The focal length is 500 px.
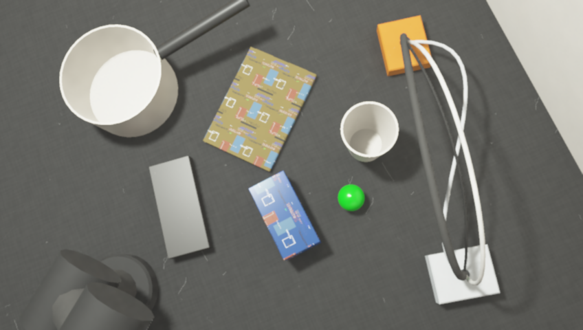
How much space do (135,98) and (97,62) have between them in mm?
95

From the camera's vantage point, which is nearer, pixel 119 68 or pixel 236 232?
pixel 236 232

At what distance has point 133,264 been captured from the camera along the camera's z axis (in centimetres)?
81.2

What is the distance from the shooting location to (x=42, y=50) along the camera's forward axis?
0.936 meters

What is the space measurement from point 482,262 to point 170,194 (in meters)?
0.493

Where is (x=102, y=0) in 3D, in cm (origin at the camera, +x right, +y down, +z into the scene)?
(-35.6, -31.0, 94.4)

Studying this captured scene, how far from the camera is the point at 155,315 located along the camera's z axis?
0.828 meters

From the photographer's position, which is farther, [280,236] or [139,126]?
[139,126]

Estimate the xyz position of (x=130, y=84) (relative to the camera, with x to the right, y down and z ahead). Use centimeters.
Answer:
(-28.9, -14.6, 90.3)

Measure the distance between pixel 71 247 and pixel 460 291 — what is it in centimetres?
64.4

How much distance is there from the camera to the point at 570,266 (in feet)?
2.571

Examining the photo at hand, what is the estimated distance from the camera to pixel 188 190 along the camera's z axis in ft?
2.740

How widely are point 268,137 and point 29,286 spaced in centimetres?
48.1

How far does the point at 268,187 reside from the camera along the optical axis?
0.791 m

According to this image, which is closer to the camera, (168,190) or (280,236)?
(280,236)

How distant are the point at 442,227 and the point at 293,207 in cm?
23.1

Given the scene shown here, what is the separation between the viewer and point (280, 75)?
0.873 metres

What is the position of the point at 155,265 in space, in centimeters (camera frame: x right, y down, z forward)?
(-23.0, 16.8, 84.3)

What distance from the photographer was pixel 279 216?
2.564ft

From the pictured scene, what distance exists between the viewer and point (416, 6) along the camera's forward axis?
2.903ft

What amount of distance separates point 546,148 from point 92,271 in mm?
718
